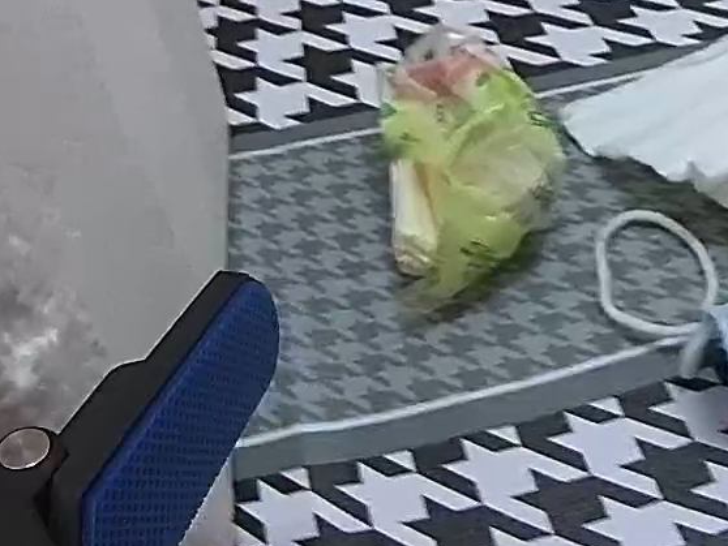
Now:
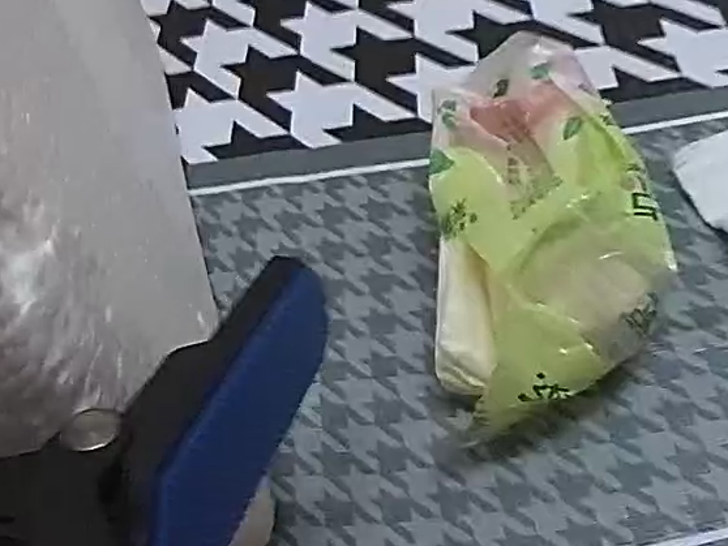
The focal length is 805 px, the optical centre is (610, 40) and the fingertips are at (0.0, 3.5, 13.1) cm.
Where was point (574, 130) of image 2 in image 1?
[485, 81]
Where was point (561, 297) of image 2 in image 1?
[485, 180]
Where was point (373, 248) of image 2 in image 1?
[335, 190]
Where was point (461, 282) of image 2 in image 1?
[409, 188]
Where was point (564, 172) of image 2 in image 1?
[480, 106]
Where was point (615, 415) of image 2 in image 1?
[531, 283]
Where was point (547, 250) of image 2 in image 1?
[473, 146]
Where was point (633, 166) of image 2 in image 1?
[527, 97]
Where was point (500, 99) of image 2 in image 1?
[428, 63]
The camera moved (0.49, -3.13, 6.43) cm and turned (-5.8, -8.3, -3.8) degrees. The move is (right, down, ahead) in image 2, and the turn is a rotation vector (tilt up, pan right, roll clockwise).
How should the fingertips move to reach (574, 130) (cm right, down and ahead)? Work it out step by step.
Match in image 1: (485, 81)
Lens distortion: small
With the camera's turn undone = (485, 81) rotated by (5.8, 8.3, 3.8) degrees = (603, -5)
Shift in y = -5 − 130 = -135 px
Pixels from centre = -5 − 40 = -45 px
Depth = (focal length × move down − pixels from centre × move ahead) / shift = (805 × (-3.13) − (-45) × 6.43) / (-135) = (-2519.65 − (-289.35)) / (-135) = -2230.3 / (-135) = 16.5 cm
Right of the camera = (x − centre x) × depth / focal length = (574 − 610) × 16.5 / 805 = -0.7 cm
Down from the camera = (y − centre y) × depth / focal length = (130 − 40) × 16.5 / 805 = 1.8 cm
Offset = (right, down, depth) − fingertips = (-0.7, 1.8, 16.5) − (0.0, 3.5, 13.1) = (-0.7, -1.7, 3.4) cm
Between the fingers? no
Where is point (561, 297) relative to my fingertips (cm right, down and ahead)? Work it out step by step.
Match in image 1: (485, 180)
Lens distortion: small
With the camera's turn undone = (485, 180) rotated by (5.8, 8.3, 3.8) degrees = (597, 91)
Shift in y = 91 − 297 = -206 px
Pixels from centre = 91 − 40 = 51 px
Depth = (focal length × move down − pixels from centre × move ahead) / shift = (805 × (-3.13) − 51 × 6.43) / (-206) = (-2519.65 − 327.93) / (-206) = -2847.58 / (-206) = 13.8 cm
Right of the camera ≈ -0.9 cm
Down from the camera ≈ 4.6 cm
Offset = (right, down, depth) − fingertips = (-0.9, 4.6, 13.8) − (0.0, 3.5, 13.1) = (-0.9, 1.1, 0.7) cm
Between the fingers? maybe
